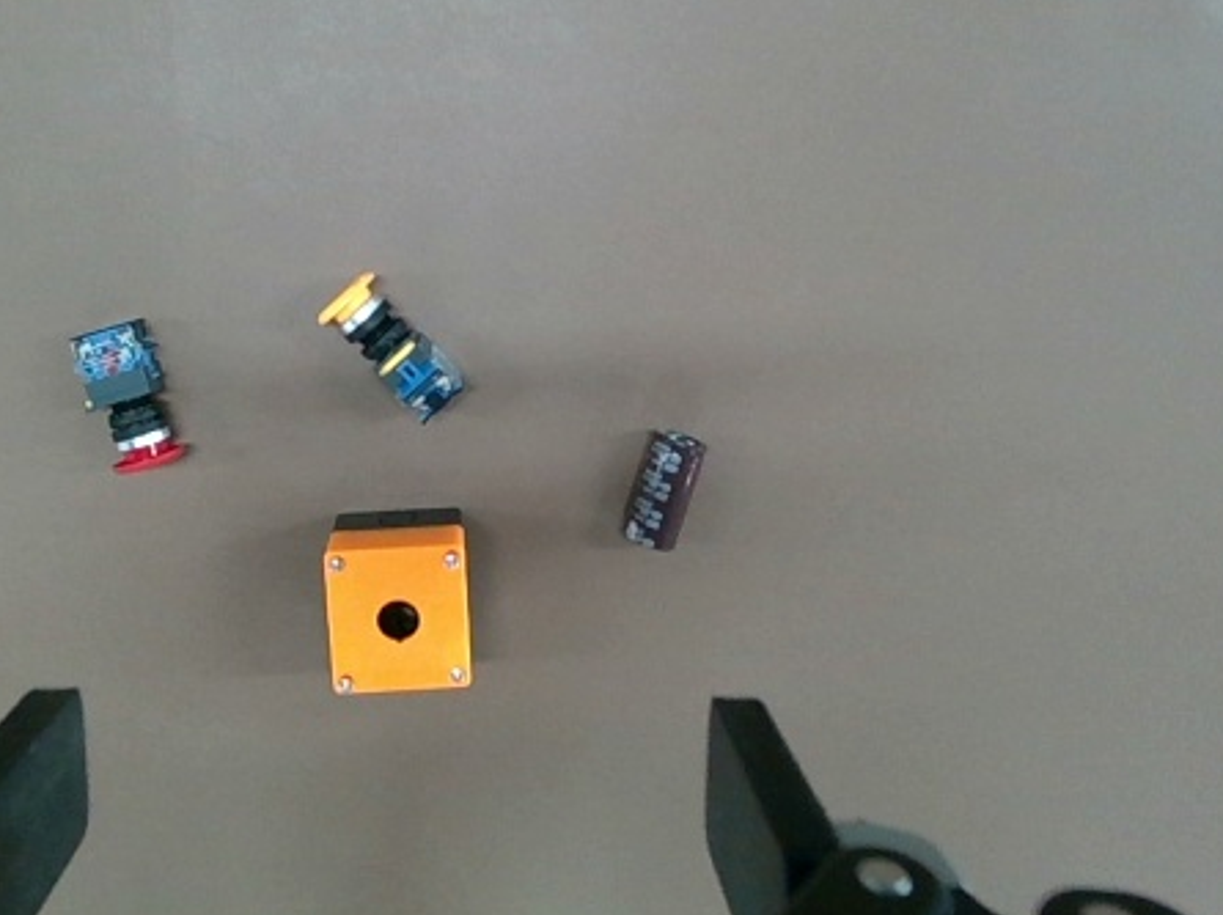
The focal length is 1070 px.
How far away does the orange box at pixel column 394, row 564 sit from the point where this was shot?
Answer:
roughly 541 mm
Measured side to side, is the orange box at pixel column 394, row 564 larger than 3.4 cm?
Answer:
yep
